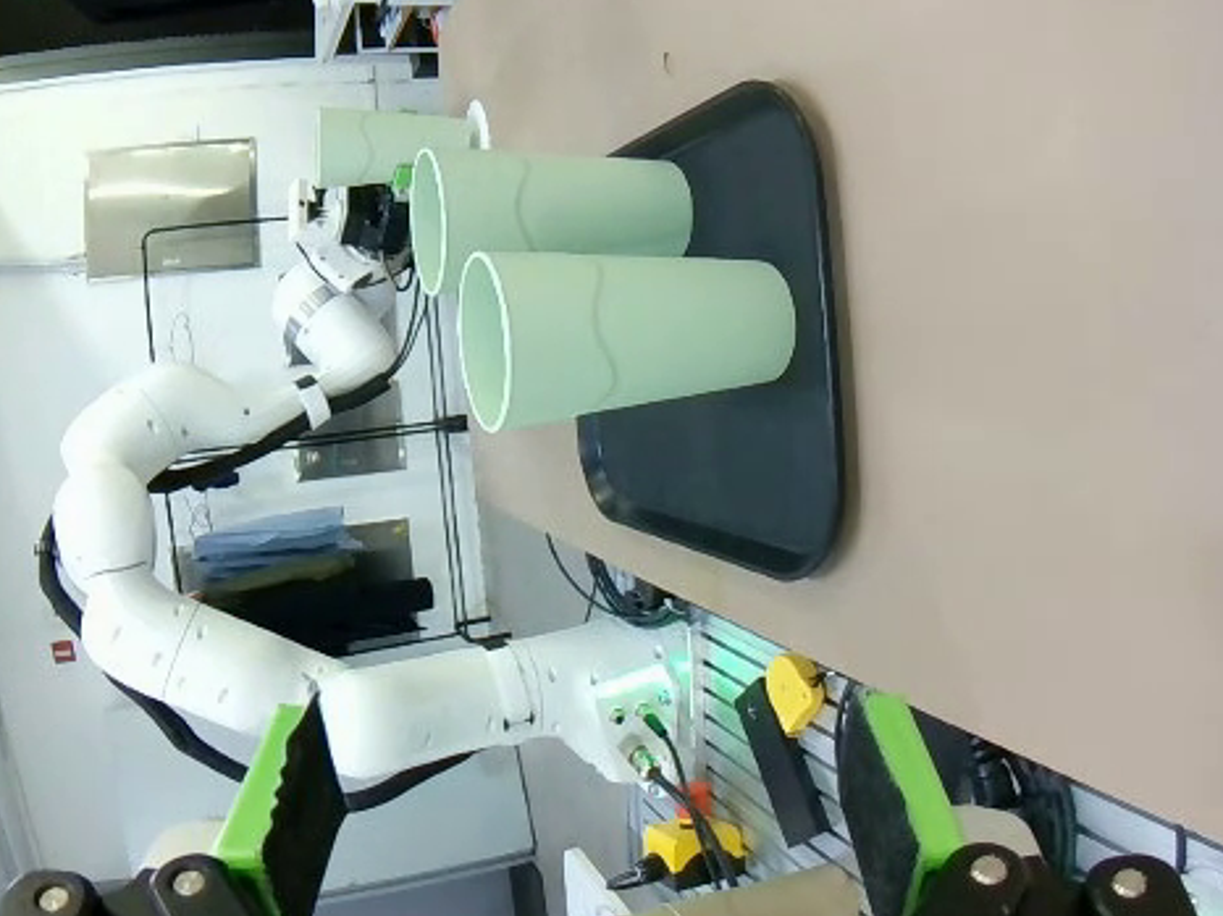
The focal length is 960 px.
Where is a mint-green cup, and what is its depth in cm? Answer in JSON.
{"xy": [568, 337], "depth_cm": 42.5}
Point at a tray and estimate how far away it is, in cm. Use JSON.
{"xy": [730, 476], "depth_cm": 55.9}
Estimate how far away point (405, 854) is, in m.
4.663
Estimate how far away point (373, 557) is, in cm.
423.0
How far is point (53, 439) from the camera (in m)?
3.700
